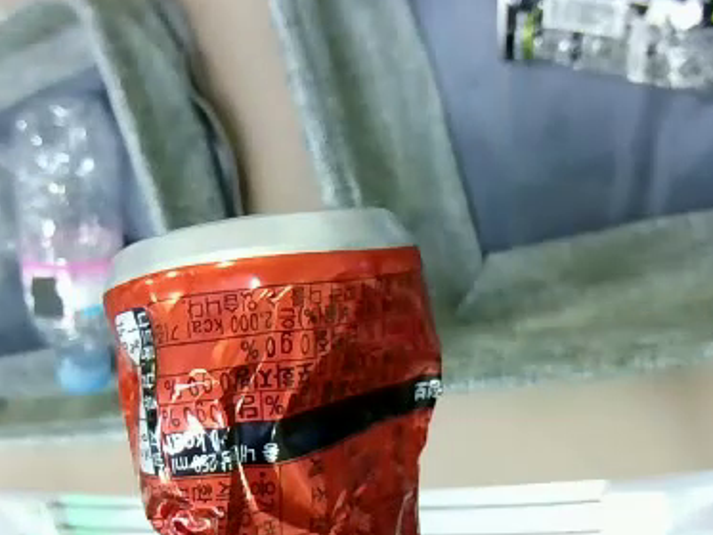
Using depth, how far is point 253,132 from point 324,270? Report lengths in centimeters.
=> Roughly 31.1 cm.
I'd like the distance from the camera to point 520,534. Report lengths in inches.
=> About 22.9 in.
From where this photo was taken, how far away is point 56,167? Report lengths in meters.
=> Around 0.381 m.
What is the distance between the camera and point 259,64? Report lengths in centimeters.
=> Looks like 38.7 cm.
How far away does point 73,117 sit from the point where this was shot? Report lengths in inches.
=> Depth: 14.6 in.
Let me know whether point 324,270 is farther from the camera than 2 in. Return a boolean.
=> True
